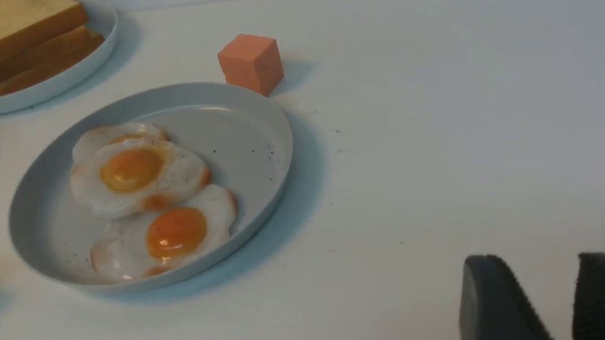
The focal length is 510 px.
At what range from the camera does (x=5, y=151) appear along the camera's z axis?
448 millimetres

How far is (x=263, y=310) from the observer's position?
0.986 ft

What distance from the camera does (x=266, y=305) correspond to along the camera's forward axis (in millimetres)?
303

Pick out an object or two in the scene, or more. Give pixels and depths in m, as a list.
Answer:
- egg plate (257, 128): 0.409 m

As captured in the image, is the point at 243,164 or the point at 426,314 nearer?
the point at 426,314

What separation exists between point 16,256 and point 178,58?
249 millimetres

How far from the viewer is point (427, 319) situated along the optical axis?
0.920 ft

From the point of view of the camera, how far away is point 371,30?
516 mm

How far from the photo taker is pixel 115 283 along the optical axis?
1.039 ft

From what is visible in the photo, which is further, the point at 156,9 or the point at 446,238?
the point at 156,9

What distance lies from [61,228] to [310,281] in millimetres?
181

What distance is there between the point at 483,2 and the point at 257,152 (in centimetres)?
30.6

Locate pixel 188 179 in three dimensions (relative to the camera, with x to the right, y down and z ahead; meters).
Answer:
(-0.083, 0.007, 0.377)

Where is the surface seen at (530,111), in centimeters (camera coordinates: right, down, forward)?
(17.9, -4.6, 39.3)

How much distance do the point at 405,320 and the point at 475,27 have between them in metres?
0.328

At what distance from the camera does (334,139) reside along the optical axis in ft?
1.318

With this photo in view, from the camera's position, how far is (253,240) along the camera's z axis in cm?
33.9

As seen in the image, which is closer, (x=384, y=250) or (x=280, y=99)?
(x=384, y=250)
